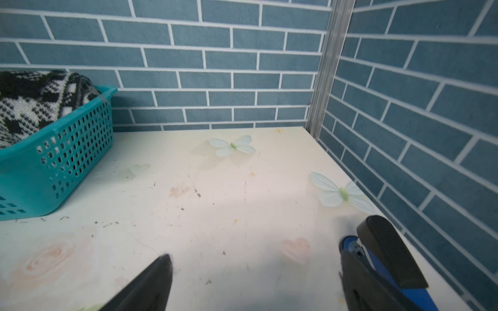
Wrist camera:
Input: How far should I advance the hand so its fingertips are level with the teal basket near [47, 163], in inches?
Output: 5.0
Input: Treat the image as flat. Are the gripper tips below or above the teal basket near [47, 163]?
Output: below
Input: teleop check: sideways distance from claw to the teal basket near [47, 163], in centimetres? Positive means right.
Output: -25.3
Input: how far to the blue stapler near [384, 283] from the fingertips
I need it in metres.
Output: 0.059
